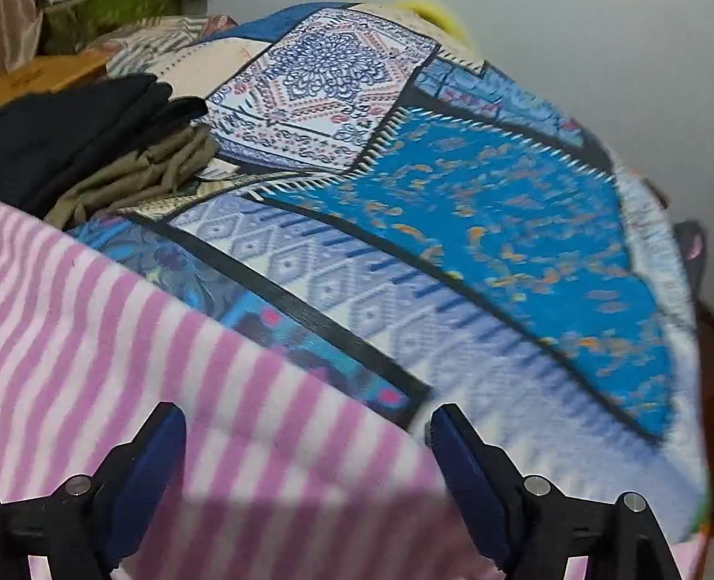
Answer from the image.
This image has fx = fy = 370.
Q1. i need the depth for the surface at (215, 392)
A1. 10.1 cm.

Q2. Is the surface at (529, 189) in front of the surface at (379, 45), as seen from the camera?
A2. Yep.

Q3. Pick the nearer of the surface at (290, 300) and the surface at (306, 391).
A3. The surface at (306, 391).

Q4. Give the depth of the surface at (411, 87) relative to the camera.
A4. 35.2 cm.

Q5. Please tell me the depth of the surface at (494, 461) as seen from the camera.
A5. 8.3 cm.

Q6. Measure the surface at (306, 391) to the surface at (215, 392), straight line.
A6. 2.7 cm.

